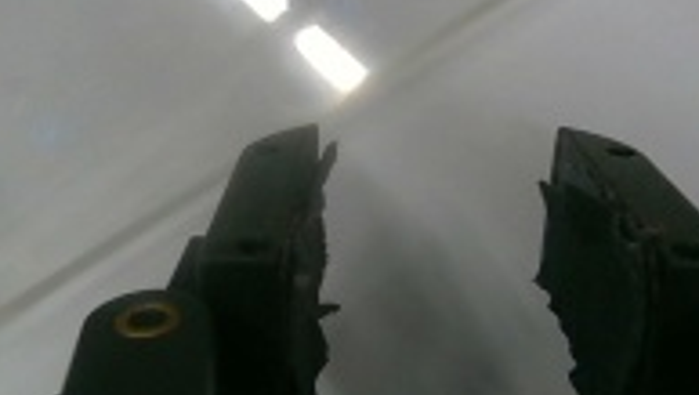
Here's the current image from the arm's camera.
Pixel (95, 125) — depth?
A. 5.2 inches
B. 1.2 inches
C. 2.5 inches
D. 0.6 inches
A
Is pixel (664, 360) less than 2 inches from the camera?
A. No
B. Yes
A
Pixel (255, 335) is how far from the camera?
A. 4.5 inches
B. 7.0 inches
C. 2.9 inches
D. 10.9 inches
C
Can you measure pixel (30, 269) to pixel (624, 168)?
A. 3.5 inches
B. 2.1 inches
A
